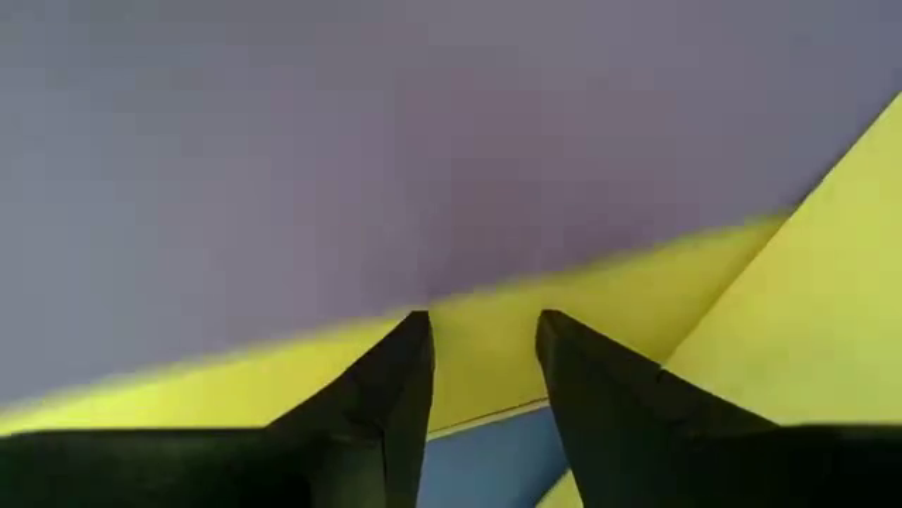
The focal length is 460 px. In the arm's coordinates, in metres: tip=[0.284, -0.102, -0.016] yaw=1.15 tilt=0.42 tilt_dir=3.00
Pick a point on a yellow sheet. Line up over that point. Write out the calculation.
Yellow sheet: pixel (835, 354)
Going straight down, the gripper lands at: (496, 334)
Error right in the image ≈ 0.072 m
Error up in the image ≈ -0.003 m
Image right, in the arm's axes = (cos(yaw), sin(yaw)) = (cos(1.15), sin(1.15)) = (0.408, 0.913)
Image up, in the arm's axes = (-sin(yaw), cos(yaw)) = (-0.913, 0.408)
Move = error right * image right + error up * image up = 0.072 * (0.408, 0.913) + (-0.003) * (-0.913, 0.408) = (0.032, 0.065) m
Target = tip + move = (0.284, -0.102) + (0.032, 0.065) = (0.316, -0.037) m
Length of the move = sqrt(0.032^2 + 0.065^2) = 0.072 m
Lined up before moving (within 0.02 m)? 0.072 >= 0.02, so no
